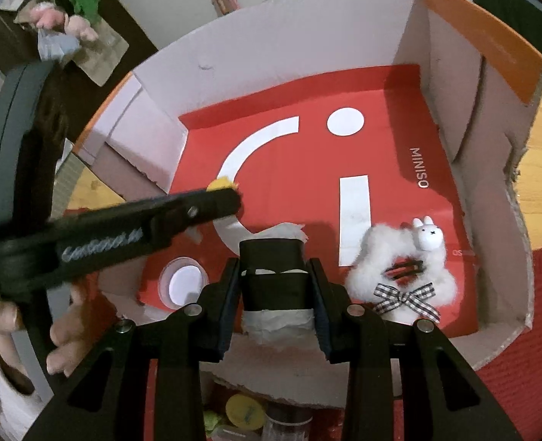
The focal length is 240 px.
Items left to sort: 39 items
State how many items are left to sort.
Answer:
There are 39 items left to sort.
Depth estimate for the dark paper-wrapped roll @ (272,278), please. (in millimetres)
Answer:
97 mm
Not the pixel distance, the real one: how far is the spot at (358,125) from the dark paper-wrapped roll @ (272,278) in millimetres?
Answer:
135 mm
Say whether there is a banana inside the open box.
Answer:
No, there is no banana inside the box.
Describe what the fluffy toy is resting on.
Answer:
It is resting on the red bottom of an open box, which has white markings.
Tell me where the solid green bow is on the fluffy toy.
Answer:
The bow on the fluffy toy is black-and-white checked, not solid green, and it is on the lower front of the toy.
